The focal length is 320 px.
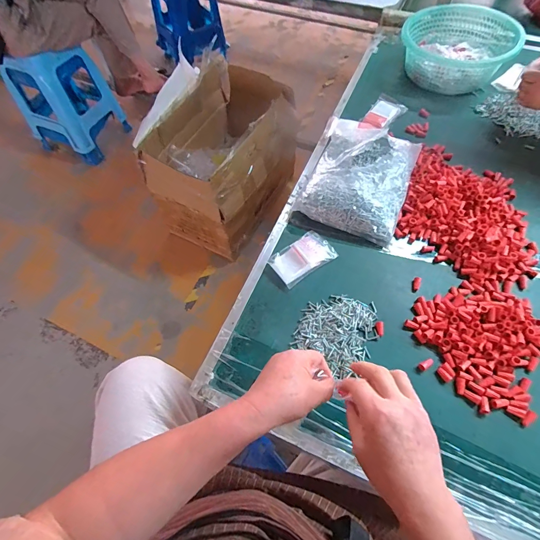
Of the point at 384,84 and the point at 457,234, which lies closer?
the point at 457,234

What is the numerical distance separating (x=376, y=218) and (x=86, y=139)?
180.0cm

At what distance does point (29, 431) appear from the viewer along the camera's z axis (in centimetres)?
126.3

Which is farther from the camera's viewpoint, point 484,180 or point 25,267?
point 25,267

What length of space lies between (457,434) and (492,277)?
0.905ft

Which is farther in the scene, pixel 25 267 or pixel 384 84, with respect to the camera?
pixel 25 267

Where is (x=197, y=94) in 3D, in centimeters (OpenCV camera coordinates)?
(-30.9, -75.5, 139.5)

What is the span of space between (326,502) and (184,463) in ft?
0.870

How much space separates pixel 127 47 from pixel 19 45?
0.497 m

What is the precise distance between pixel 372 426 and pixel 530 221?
598mm

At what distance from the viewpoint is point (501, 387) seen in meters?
0.483

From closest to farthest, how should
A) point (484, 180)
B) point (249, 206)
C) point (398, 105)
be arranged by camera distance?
point (484, 180)
point (398, 105)
point (249, 206)

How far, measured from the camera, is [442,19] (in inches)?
34.09

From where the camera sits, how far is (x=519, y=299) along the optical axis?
0.554 m

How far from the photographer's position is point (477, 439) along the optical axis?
460mm

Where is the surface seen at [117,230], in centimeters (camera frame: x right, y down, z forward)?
(-72.1, -18.7, 154.0)

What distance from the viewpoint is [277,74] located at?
202.6cm

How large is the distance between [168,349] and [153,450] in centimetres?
107.6

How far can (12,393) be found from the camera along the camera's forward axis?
1.238 meters

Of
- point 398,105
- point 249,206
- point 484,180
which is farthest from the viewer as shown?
point 249,206

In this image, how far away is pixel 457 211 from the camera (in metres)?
0.624

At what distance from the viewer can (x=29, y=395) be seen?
49.66 inches

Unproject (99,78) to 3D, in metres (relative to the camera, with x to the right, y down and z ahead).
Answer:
(-0.897, -1.005, 1.706)
